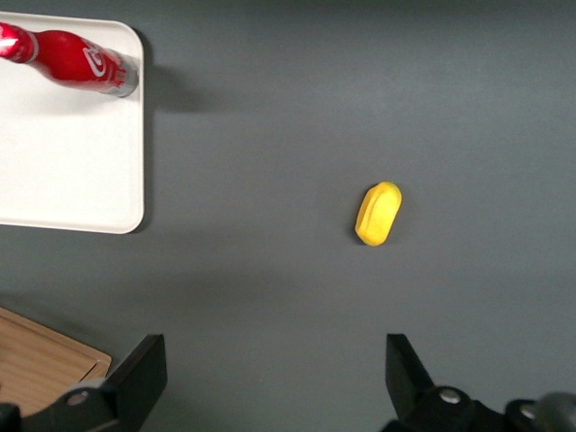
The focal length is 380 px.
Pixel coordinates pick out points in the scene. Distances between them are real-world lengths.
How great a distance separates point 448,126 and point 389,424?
46.2 centimetres

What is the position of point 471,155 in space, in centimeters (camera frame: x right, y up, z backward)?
(23.8, 7.8, -47.8)

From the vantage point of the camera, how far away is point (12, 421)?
93 mm

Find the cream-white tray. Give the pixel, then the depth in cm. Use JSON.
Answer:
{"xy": [48, 165], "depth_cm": 49.2}

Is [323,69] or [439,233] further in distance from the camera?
[439,233]

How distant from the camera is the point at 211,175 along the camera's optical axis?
1.613ft

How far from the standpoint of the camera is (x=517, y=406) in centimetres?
8.9

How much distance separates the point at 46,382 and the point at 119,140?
0.31 meters

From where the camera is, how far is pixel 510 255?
1.656 ft

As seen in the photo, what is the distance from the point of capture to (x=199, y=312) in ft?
1.75

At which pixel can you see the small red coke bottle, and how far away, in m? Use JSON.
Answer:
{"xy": [70, 59], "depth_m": 0.351}

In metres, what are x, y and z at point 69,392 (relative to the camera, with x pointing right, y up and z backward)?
(-0.058, -0.047, -0.099)

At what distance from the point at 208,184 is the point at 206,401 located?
1.073ft

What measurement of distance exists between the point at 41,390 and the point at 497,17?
2.335 ft

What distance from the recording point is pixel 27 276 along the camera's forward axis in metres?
0.53

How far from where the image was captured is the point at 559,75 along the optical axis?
45.6 centimetres

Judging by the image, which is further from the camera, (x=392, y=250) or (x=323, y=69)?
(x=392, y=250)

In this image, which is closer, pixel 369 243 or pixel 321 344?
pixel 369 243

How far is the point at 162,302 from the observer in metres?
0.53
